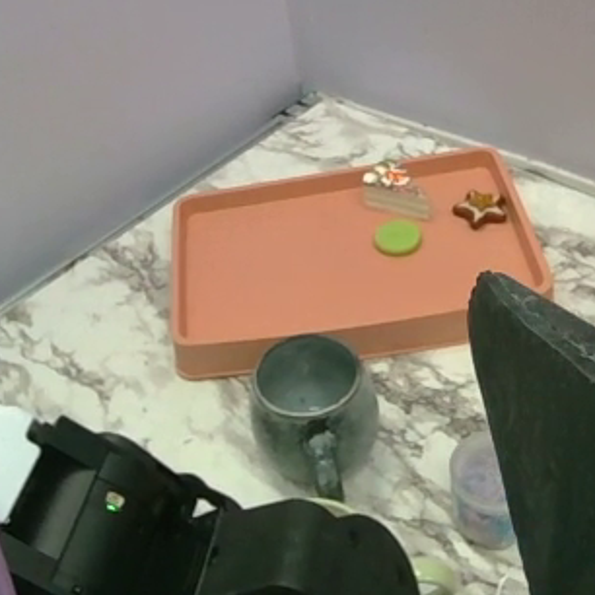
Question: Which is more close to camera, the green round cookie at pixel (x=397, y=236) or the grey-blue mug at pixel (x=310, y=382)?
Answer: the grey-blue mug

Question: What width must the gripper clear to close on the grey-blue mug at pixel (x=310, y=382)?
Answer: 9.9 cm

